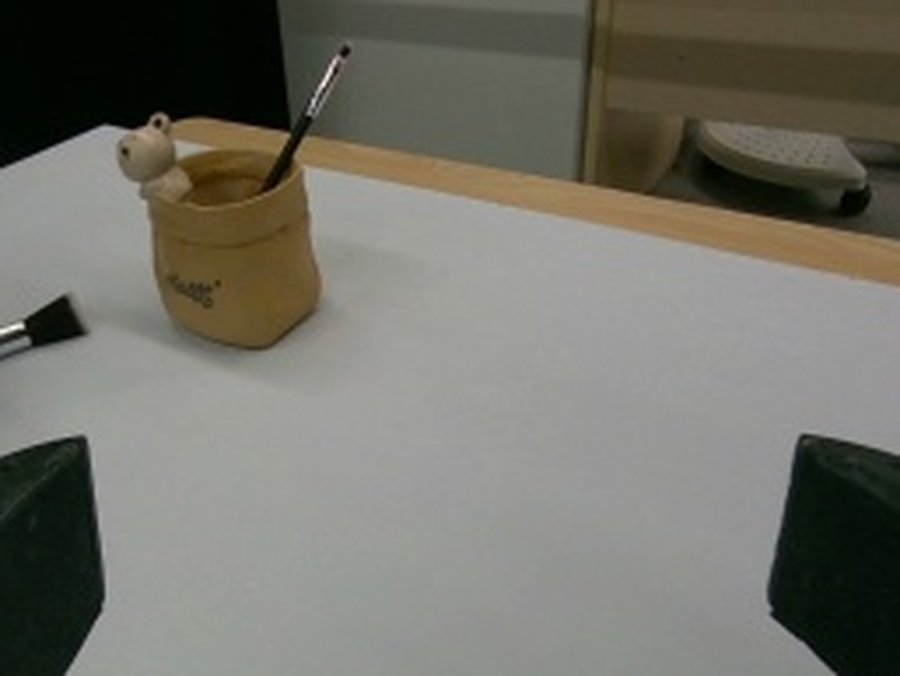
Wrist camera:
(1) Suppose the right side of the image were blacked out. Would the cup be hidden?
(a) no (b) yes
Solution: a
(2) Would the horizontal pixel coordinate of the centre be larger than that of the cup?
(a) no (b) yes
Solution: b
